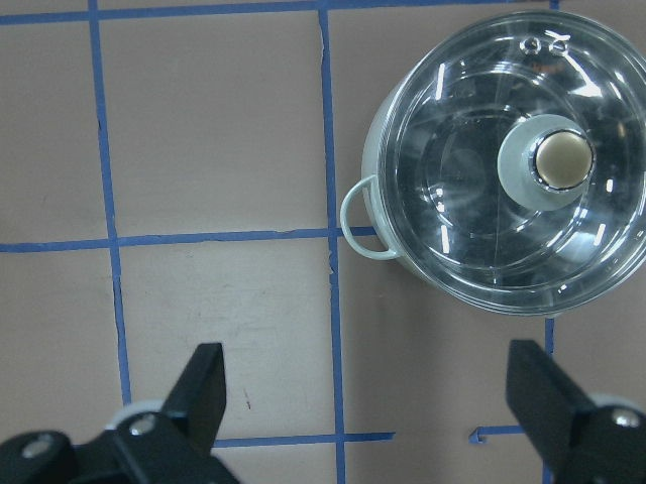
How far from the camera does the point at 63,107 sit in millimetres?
493

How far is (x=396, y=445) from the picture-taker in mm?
536

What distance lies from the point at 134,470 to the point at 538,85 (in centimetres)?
42.4

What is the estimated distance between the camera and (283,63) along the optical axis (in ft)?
1.612

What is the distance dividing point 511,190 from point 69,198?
44.1 centimetres

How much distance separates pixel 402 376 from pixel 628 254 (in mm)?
259

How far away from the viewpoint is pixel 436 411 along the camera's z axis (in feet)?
1.748

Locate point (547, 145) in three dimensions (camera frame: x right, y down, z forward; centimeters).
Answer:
(14.7, -6.4, 32.0)

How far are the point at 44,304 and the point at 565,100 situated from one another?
0.560 metres

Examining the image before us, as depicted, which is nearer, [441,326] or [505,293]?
[505,293]

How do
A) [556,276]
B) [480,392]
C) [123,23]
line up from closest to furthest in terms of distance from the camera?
[556,276]
[123,23]
[480,392]

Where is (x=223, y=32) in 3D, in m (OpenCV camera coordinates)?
(-0.111, -0.215, 0.488)

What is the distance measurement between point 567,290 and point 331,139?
0.269 m

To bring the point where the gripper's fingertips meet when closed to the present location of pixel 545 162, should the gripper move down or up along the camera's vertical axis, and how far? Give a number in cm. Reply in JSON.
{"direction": "up", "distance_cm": 9.1}

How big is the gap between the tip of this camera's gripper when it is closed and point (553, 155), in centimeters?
23.1

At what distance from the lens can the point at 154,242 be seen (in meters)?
0.509

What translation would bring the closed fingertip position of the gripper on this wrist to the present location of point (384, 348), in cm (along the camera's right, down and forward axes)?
(4.7, 8.1, 36.5)

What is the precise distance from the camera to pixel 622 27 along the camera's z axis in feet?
1.614

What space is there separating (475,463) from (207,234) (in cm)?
39.9

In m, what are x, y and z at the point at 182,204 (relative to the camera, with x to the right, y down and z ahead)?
(-0.159, -0.039, 0.506)

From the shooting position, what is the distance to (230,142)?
0.500 m

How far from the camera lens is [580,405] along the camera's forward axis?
108 millimetres

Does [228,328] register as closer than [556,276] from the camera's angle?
No

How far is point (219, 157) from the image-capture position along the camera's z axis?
501 mm

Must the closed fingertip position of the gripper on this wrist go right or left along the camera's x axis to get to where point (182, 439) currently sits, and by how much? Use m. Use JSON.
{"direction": "left", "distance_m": 0.042}

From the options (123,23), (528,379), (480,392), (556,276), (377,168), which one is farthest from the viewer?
(480,392)

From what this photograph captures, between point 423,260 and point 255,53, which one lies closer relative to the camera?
point 423,260
